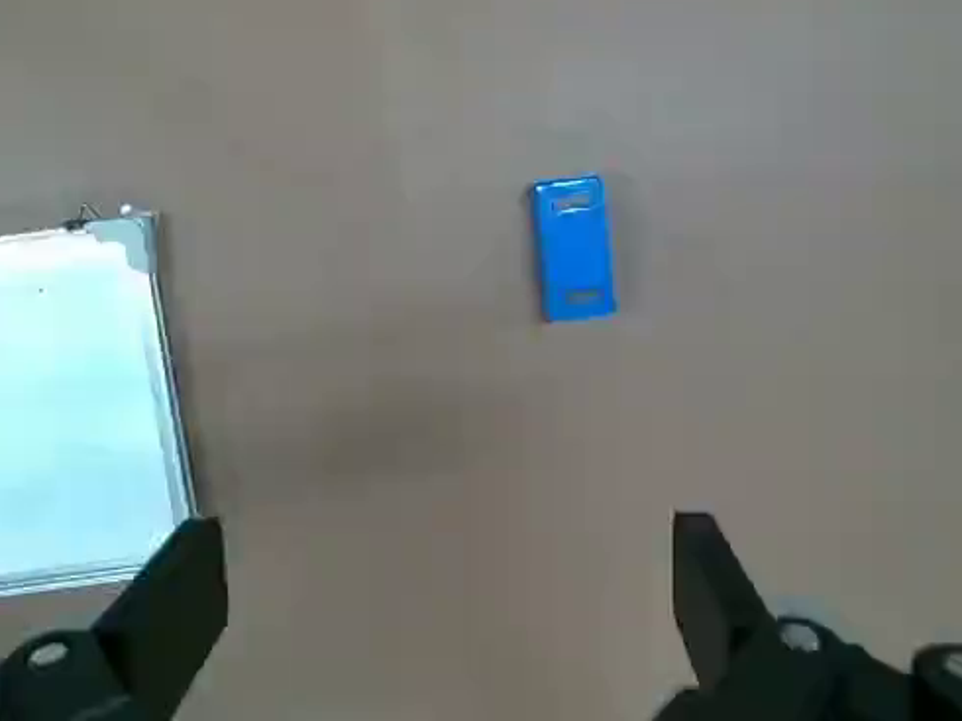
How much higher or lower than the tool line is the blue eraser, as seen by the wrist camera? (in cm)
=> 3.4 centimetres up
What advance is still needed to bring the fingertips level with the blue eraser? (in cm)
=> 43.0 centimetres
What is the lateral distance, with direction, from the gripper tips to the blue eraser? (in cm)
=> 6.2 centimetres right
